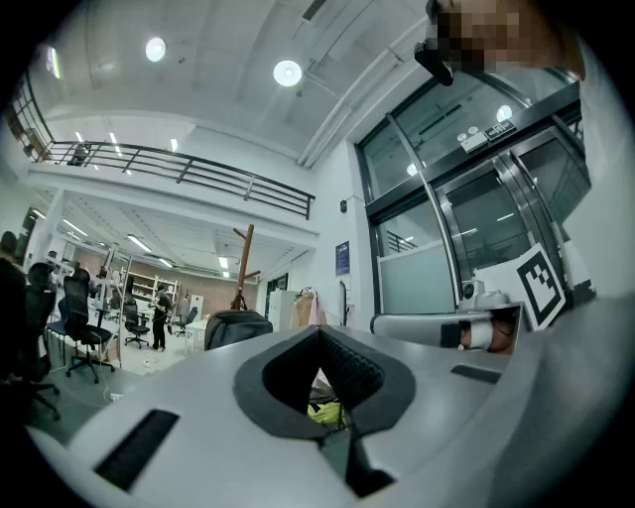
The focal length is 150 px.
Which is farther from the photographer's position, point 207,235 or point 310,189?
point 310,189

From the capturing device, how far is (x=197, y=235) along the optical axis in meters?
2.899

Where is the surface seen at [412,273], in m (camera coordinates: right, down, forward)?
(1.082, 0.231, 1.547)

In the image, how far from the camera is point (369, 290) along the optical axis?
5.859 ft

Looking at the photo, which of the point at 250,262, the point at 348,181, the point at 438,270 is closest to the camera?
the point at 438,270

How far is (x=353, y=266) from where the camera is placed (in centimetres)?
187.3

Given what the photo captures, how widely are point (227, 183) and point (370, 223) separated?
2663 mm

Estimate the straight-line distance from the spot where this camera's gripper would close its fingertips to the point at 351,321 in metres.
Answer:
1.815

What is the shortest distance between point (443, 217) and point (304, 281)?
2.558m

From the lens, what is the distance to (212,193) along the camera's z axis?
79.09 inches

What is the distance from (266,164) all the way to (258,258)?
265.7cm

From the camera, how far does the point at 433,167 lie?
1325 mm

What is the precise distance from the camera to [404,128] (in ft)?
6.001

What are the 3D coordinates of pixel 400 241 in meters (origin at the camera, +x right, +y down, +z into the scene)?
(1.057, -0.150, 1.778)

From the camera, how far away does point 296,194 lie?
3.214m

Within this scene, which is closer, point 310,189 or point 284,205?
point 284,205

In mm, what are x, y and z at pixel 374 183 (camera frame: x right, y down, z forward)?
(971, -1209, 2347)

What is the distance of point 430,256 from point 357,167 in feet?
6.712

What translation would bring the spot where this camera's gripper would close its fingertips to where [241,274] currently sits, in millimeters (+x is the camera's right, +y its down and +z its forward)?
(-409, 58, 623)

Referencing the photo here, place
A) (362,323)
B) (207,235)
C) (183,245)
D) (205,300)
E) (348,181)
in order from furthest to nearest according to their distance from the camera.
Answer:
1. (205,300)
2. (183,245)
3. (207,235)
4. (348,181)
5. (362,323)

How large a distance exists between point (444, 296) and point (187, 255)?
6.435 m

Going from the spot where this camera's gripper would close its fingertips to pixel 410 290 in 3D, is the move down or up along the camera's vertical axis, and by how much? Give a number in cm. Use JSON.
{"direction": "down", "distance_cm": 37.0}

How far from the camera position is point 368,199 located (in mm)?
2300

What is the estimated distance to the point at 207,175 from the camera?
2.265 m

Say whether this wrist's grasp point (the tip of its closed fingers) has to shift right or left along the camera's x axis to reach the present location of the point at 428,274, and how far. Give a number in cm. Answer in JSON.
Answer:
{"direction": "right", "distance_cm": 116.9}

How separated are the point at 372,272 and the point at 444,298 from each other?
904 mm
